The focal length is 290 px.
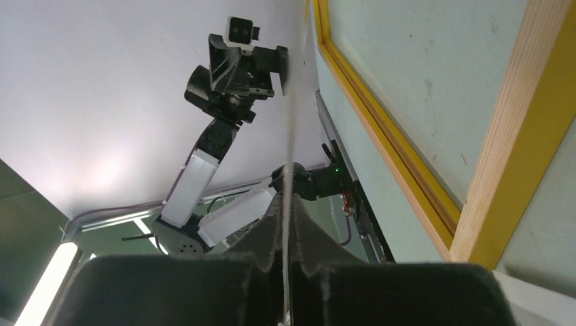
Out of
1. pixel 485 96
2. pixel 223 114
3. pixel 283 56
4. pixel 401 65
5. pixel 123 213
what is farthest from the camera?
pixel 123 213

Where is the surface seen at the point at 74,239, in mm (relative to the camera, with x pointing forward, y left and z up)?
(993, 741, -261)

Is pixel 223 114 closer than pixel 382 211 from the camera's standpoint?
No

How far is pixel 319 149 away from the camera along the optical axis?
38.46 inches

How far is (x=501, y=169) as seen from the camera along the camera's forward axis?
11.8cm

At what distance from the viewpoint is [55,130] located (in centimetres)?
80.1

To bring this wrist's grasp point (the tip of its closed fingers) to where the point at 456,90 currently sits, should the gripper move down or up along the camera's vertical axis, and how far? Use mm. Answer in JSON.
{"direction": "up", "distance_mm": 59}

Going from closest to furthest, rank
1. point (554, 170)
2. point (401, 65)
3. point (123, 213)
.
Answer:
point (554, 170)
point (401, 65)
point (123, 213)

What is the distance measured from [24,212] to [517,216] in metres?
1.601

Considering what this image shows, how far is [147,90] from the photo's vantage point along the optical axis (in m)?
0.766

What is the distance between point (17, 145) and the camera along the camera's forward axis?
32.16 inches

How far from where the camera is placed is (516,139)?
0.107 metres

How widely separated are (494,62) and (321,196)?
49.3 cm

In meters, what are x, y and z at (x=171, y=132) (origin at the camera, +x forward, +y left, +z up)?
(0.856, 0.349, 0.091)

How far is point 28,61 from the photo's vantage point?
2.231 feet

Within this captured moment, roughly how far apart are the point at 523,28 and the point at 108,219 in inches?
46.94

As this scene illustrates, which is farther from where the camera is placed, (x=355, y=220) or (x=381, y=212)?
(x=355, y=220)

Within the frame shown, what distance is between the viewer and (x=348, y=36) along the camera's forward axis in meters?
0.372

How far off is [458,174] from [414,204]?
4.4 centimetres

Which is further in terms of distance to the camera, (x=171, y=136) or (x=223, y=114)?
(x=171, y=136)

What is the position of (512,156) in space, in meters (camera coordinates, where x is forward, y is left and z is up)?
(0.113, -0.086, 0.003)

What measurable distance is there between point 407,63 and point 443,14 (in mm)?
59

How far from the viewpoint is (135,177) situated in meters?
0.945

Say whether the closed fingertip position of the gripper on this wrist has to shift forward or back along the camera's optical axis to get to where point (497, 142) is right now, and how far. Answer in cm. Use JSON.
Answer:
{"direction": "back", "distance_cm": 3.2}

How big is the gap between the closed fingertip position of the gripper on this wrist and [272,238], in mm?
64

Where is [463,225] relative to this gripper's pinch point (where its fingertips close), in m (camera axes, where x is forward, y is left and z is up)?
(0.008, -0.095, -0.017)

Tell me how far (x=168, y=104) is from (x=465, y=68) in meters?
0.781
